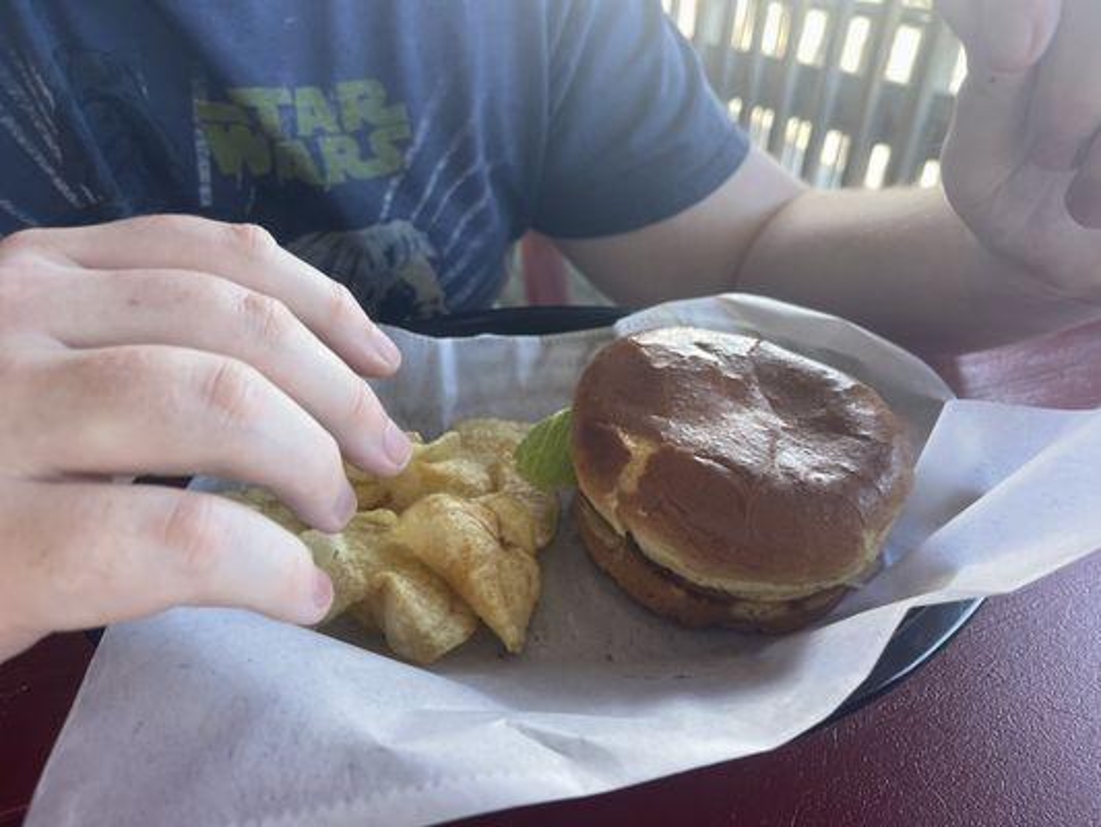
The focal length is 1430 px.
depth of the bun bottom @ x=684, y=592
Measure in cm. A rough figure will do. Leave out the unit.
45
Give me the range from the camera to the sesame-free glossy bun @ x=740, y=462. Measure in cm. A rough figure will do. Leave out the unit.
44
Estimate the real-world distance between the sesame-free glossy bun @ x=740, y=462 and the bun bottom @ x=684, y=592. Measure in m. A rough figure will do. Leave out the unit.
0.04
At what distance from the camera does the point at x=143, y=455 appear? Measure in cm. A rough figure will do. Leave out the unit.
36
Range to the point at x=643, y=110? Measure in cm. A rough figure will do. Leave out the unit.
60
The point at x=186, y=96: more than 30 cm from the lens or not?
yes
